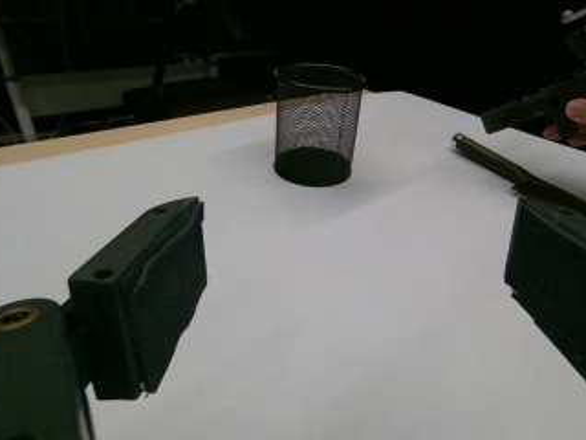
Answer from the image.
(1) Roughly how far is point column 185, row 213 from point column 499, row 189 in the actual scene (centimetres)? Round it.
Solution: About 41 cm, straight-line.
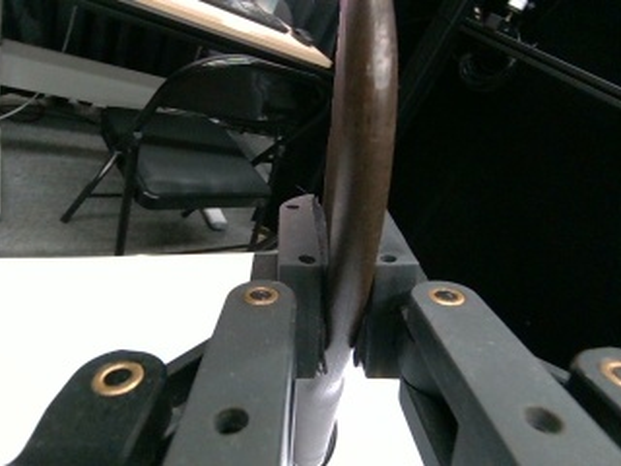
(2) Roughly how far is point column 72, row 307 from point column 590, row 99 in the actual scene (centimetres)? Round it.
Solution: About 115 cm, straight-line.
